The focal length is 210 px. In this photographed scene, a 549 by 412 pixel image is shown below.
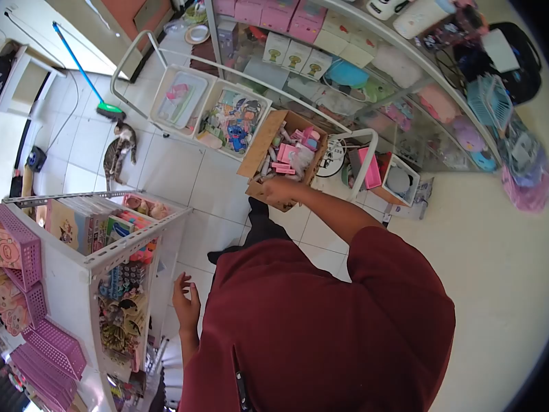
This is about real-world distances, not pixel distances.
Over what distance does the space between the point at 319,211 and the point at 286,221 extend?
90.2 cm

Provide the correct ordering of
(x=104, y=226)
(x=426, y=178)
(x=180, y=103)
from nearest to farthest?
(x=104, y=226), (x=180, y=103), (x=426, y=178)

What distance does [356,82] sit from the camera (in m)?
0.70

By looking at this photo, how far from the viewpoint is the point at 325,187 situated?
4.521 ft

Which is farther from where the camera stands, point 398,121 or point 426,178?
point 426,178

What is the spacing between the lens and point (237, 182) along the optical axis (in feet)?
4.80

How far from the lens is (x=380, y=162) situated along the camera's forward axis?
1244 millimetres

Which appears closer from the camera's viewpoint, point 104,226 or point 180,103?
point 104,226

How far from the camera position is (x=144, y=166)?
1.21m

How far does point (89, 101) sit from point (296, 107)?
1.63 metres

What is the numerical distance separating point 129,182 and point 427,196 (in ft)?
6.51

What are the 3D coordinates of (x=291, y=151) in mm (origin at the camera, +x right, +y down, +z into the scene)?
(72, -223, 858)

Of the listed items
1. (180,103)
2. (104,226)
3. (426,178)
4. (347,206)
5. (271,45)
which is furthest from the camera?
(426,178)

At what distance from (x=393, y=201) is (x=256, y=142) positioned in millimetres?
1230

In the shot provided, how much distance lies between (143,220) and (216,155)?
0.80 metres

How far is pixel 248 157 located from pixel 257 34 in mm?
491

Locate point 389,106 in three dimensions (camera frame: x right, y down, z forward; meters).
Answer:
(0.544, -0.450, 0.795)

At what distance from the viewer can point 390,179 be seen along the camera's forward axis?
1259 mm

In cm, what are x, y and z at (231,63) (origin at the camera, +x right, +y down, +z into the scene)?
(-19.4, -69.2, 83.9)

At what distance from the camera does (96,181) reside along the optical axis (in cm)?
113.2

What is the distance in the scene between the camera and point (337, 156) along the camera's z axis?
131.8 centimetres

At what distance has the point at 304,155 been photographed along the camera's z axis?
32.84 inches
